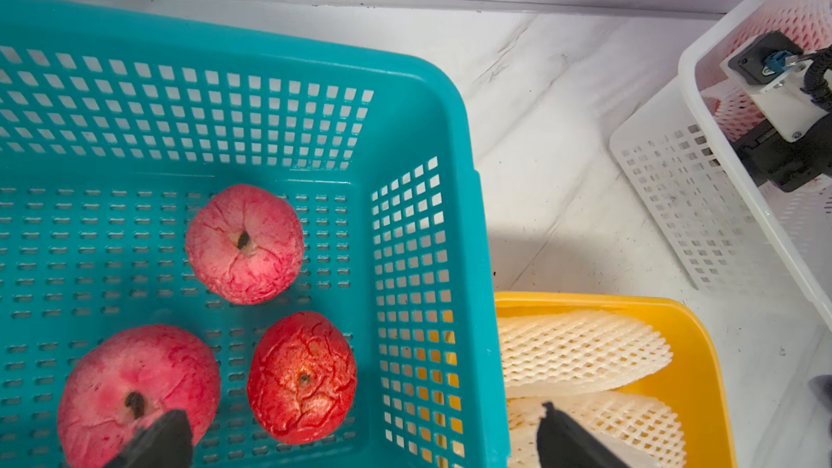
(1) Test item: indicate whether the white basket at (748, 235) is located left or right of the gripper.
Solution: right
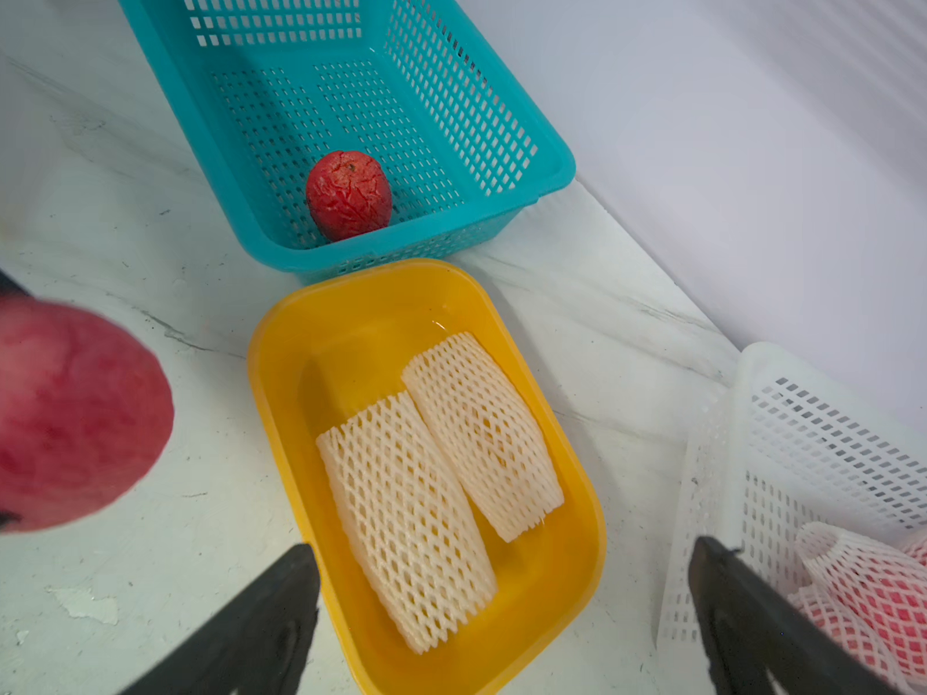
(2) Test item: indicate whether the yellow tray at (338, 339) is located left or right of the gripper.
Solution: left
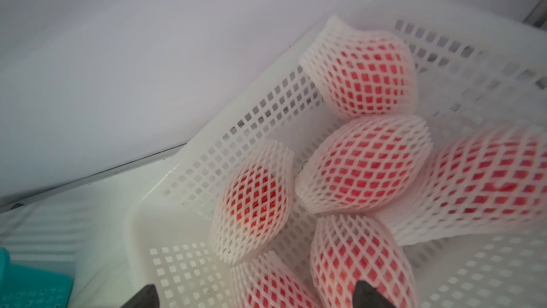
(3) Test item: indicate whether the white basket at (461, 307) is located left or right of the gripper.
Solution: right
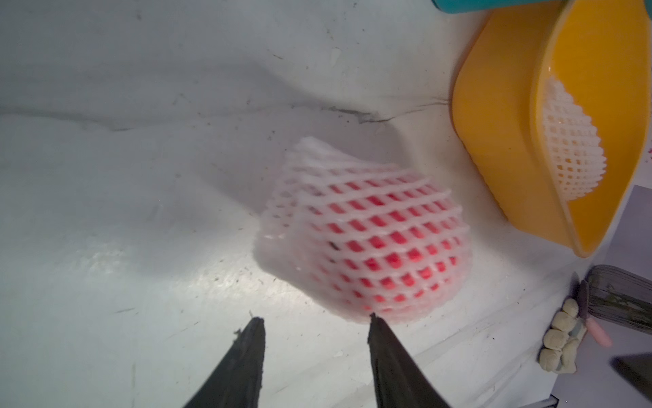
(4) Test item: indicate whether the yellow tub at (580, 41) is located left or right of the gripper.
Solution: right
